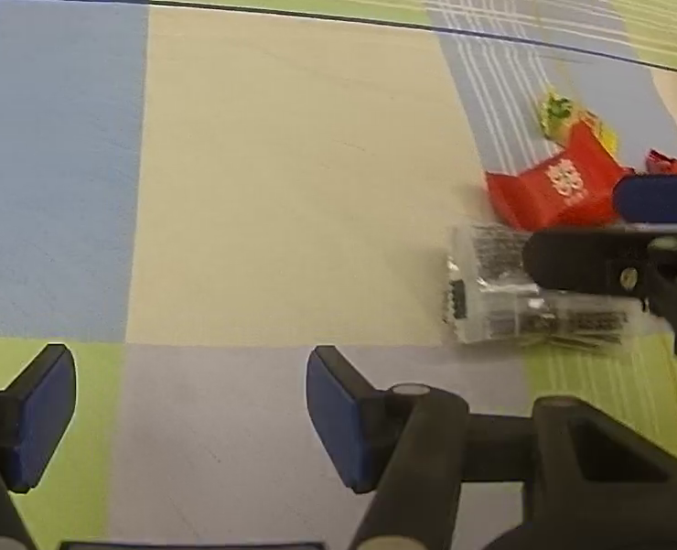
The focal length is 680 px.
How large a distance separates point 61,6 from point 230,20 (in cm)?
8.1

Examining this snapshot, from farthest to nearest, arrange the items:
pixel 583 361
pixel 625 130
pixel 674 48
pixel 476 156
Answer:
pixel 674 48 → pixel 625 130 → pixel 476 156 → pixel 583 361

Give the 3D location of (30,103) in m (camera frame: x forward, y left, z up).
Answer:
(0.253, 0.125, 0.069)

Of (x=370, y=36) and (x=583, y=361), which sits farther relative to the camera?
(x=370, y=36)

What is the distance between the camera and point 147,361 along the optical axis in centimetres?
21.6

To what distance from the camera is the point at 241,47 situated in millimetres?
299

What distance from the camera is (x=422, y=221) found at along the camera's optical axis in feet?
0.903

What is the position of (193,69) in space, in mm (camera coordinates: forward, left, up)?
(285, 62, 90)

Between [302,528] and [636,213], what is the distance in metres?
0.167

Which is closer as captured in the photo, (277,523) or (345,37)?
(277,523)

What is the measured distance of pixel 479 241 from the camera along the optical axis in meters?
0.245

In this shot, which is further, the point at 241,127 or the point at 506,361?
the point at 241,127

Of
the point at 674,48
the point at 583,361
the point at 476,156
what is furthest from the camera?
the point at 674,48

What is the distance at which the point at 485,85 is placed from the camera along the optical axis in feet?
1.082

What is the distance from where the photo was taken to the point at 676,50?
1.330 feet

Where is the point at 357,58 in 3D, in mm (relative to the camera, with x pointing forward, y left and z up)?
(315, -11, 102)

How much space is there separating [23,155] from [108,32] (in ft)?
0.261

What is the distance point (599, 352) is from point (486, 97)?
13.6 cm

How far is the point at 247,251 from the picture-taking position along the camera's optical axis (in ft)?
0.810

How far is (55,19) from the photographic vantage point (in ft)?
0.917

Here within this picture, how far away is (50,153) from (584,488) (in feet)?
0.757

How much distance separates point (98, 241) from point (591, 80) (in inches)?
11.02

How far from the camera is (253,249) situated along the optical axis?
9.77 inches
